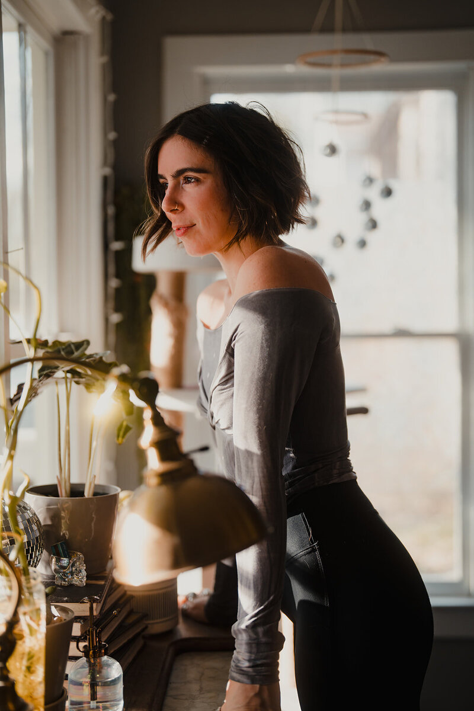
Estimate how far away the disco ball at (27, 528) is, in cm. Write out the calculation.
Edges: (29, 505), (28, 566)
Real span ~ 9.6 cm
Span in the image = sqrt((29 - 28)**2 + (566 - 505)**2) = 61 px
Focal length ~ 680 px
Distance from the camera = focal length * real span / span in the image = 680 * 9.6 / 61 = 107.0 cm
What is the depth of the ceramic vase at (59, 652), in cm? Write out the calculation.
Edges: (62, 605), (46, 710)
Real span ~ 13.5 cm
Span in the image = sqrt((62 - 46)**2 + (710 - 605)**2) = 106 px
Distance from the camera = focal length * real span / span in the image = 680 * 13.5 / 106 = 86.6 cm
